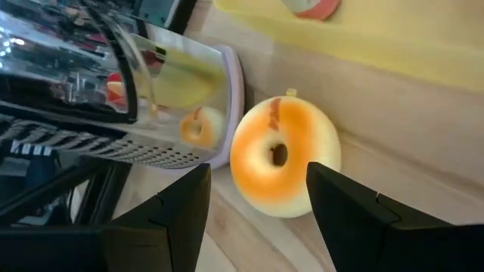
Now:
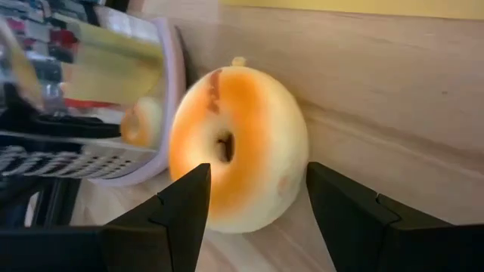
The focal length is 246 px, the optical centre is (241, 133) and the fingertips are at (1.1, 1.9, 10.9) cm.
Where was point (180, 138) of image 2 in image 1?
[243, 145]
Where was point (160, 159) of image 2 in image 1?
[221, 158]
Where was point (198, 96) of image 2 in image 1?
[261, 116]
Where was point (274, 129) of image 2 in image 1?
[319, 147]
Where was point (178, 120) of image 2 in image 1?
[243, 132]
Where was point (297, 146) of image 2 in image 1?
[334, 160]
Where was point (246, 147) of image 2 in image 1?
[297, 157]
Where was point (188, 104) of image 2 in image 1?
[252, 121]
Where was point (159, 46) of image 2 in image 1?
[223, 68]
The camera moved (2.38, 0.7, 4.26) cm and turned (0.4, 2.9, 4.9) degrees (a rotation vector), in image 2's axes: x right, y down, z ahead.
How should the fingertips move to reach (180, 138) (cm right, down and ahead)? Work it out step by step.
In image 1: (243, 145)
Lens distortion: small
Without the rotation = (243, 145) rotated by (-0.4, -2.9, -4.9) degrees = (232, 147)
Parallax in x = 232 − 180 = 52 px
Pixels from centre = 232 − 241 = -9 px
Depth = (focal length × move right − pixels from centre × move ahead) ÷ parallax = (246 × 2.38 − (-9) × 4.26) ÷ 52 = (585.48 − (-38.34)) ÷ 52 = 623.82 ÷ 52 = 12.0 cm
Right of the camera = (x − centre x) × depth ÷ focal length = (180 − 241) × 12.0 ÷ 246 = -3.0 cm
Down from the camera = (y − centre y) × depth ÷ focal length = (138 − 133) × 12.0 ÷ 246 = 0.2 cm
Offset = (right, down, depth) − fingertips = (-3.0, 0.2, 12.0) − (1.1, 1.9, 10.9) = (-4.1, -1.7, 1.1) cm
Between the fingers? no
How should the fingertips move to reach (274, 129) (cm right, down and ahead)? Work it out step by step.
In image 1: (319, 147)
Lens distortion: small
Without the rotation = (319, 147) rotated by (-0.4, -2.9, -4.9) degrees = (307, 142)
Parallax in x = 307 − 274 = 33 px
Pixels from centre = 307 − 241 = 66 px
Depth = (focal length × move right − pixels from centre × move ahead) ÷ parallax = (246 × 2.38 − 66 × 4.26) ÷ 33 = (585.48 − 281.16) ÷ 33 = 304.32 ÷ 33 = 9.2 cm
Right of the camera = (x − centre x) × depth ÷ focal length = (274 − 241) × 9.2 ÷ 246 = 1.2 cm
Down from the camera = (y − centre y) × depth ÷ focal length = (129 − 133) × 9.2 ÷ 246 = -0.1 cm
Offset = (right, down, depth) − fingertips = (1.2, -0.1, 9.2) − (1.1, 1.9, 10.9) = (0.1, -2.0, -1.7) cm
Between the fingers? no
